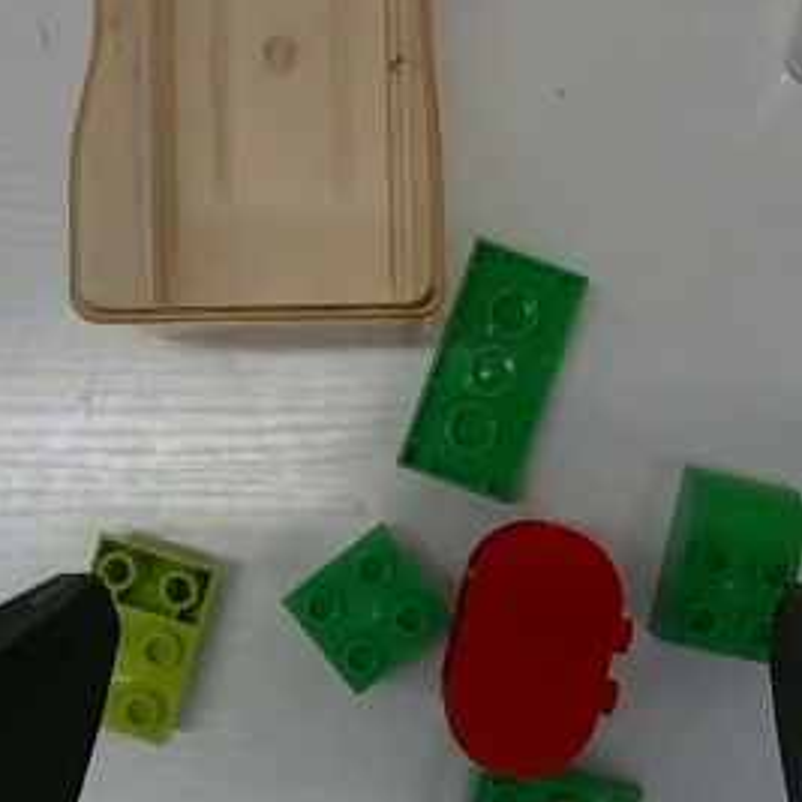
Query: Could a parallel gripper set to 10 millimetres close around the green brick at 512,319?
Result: nope
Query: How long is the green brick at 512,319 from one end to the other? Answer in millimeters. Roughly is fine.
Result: 63 millimetres
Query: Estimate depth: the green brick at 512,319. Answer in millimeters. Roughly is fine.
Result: 313 millimetres
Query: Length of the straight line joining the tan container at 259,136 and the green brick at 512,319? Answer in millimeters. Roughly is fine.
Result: 84 millimetres
